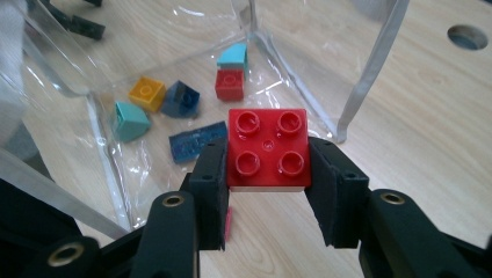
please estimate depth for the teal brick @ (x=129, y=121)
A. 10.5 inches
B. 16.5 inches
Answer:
A.
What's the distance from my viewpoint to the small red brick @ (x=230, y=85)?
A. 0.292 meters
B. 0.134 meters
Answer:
A.
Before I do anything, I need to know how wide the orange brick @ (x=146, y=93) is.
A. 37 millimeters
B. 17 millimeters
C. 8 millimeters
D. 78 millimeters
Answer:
A.
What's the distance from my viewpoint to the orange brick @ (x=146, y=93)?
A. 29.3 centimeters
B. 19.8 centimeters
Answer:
A.
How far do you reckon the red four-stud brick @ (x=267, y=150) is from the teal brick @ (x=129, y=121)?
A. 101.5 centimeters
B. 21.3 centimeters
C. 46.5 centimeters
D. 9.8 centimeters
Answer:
B.
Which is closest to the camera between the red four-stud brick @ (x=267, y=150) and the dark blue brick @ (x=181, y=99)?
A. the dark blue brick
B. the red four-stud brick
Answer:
B.
